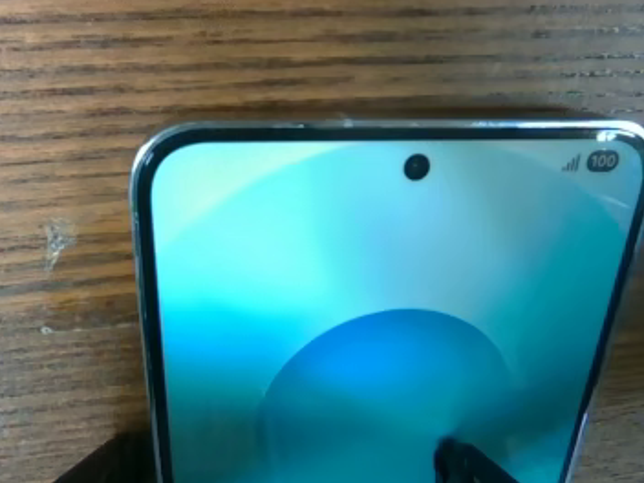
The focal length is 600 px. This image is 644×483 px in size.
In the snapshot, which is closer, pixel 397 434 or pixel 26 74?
pixel 26 74

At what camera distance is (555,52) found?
0.08 m

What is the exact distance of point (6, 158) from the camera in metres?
0.07

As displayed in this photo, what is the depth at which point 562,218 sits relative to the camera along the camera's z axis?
0.266ft

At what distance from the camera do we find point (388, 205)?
2.98 inches

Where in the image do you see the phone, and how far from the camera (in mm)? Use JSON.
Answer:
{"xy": [397, 313], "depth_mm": 82}

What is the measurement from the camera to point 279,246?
0.07m

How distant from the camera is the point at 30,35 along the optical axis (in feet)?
0.22

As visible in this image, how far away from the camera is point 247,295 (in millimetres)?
77

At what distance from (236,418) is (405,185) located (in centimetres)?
4.0

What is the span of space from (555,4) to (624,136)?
2.0 centimetres

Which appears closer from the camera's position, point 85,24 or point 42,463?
point 85,24

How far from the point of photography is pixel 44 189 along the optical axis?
75mm

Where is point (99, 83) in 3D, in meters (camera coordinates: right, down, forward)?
(-0.027, -0.019, 0.072)

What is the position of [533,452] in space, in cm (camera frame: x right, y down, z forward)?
(3.5, 3.5, 9.8)
